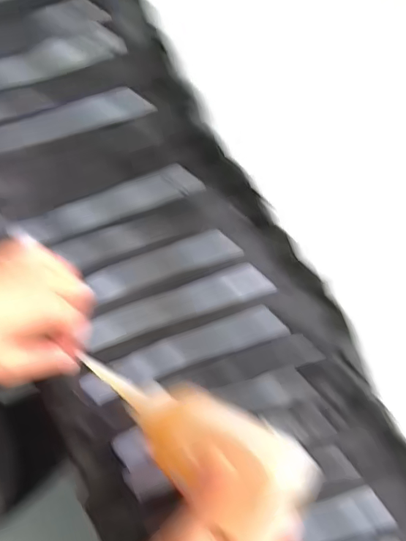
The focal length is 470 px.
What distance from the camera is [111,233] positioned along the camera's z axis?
395mm

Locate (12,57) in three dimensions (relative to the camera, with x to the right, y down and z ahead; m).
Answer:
(-0.173, -0.192, 0.432)

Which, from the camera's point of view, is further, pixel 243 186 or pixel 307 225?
pixel 307 225

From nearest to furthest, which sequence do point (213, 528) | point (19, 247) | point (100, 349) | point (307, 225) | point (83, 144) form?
point (213, 528) → point (19, 247) → point (100, 349) → point (83, 144) → point (307, 225)

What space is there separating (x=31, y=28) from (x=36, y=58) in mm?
34

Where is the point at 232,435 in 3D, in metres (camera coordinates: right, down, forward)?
(0.018, 0.099, 0.274)

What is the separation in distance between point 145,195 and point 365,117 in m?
0.401

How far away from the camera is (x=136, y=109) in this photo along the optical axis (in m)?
0.426

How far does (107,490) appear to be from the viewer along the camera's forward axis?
0.339 meters

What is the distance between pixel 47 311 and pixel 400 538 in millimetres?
306

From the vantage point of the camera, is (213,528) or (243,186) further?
(243,186)

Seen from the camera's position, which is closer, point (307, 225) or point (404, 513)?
point (404, 513)

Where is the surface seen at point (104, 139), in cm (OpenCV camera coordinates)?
(-8.5, -11.3, 41.1)

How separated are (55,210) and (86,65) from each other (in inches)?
5.57

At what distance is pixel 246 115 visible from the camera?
659mm

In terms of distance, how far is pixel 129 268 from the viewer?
391 mm

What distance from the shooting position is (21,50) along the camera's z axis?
44.4 cm

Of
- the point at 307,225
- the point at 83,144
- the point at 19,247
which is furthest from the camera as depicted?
the point at 307,225

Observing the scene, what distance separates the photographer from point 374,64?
63.2 centimetres

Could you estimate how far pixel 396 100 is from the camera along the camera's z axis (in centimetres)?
65.3

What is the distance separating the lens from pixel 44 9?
0.443 metres

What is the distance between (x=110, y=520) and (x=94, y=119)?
331 mm

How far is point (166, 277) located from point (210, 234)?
0.050m
